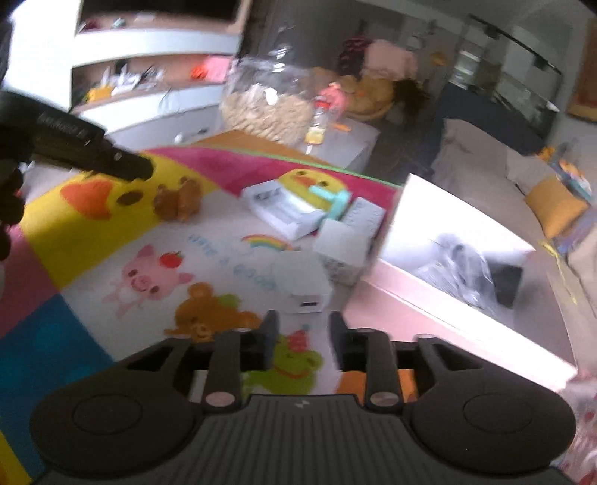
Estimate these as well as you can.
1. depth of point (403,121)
341.8 cm
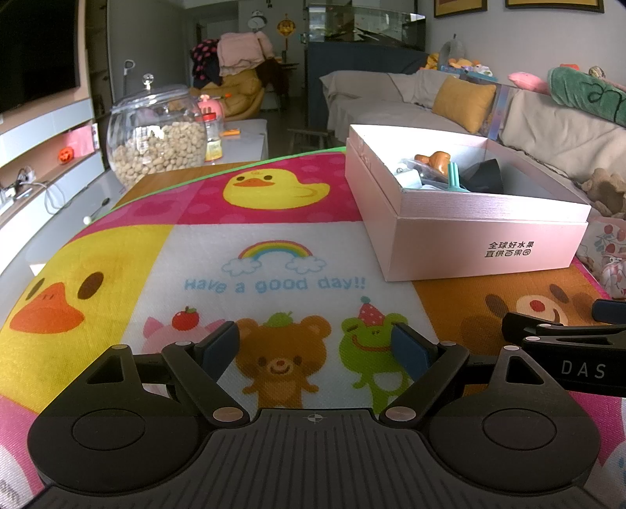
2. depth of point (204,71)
200.2 cm
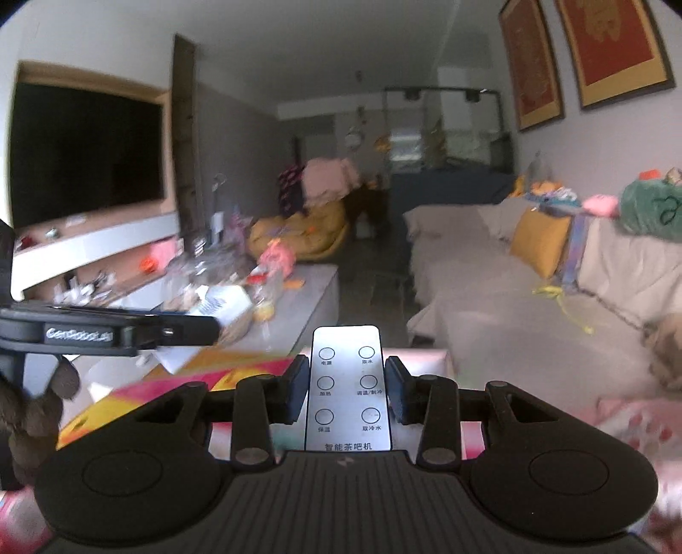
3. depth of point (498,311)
83.6 cm
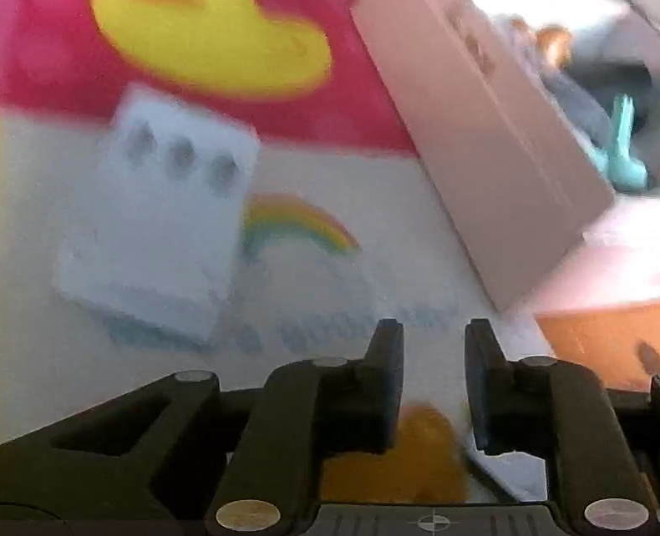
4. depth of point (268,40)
28.1 cm
